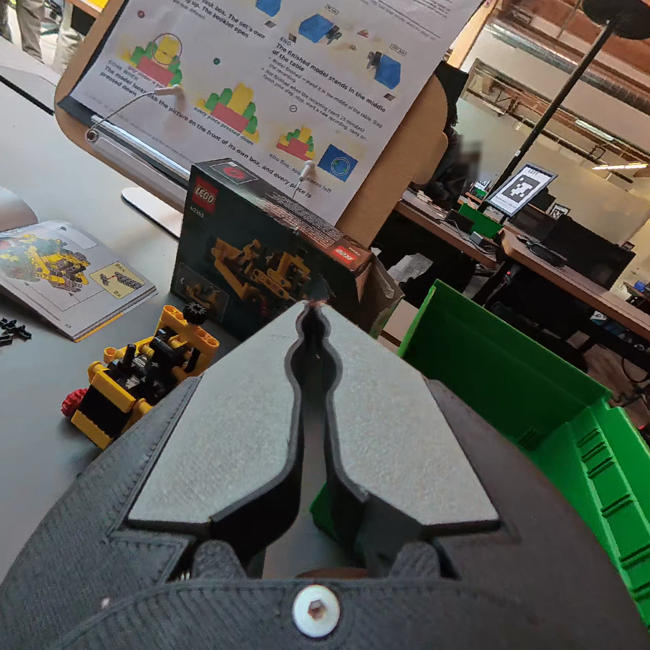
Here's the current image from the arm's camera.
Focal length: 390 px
Question: Which has the lower depth value, the green bin @ <555, 431> or the spot at <361, 440>?
Answer: The spot at <361, 440>

Question: Which has the lower depth value, the spot at <144, 193> or the spot at <91, 59>?
Answer: The spot at <91, 59>

Question: Which has the lower depth value, the spot at <24, 435> or the spot at <452, 320>?
Answer: The spot at <24, 435>

Question: Which has the lower depth value, the spot at <245, 152> or the spot at <98, 510>?
Answer: The spot at <98, 510>

Question: In the actual world, the green bin @ <555, 431> is how far from the spot at <24, 435>?
Answer: About 47 cm

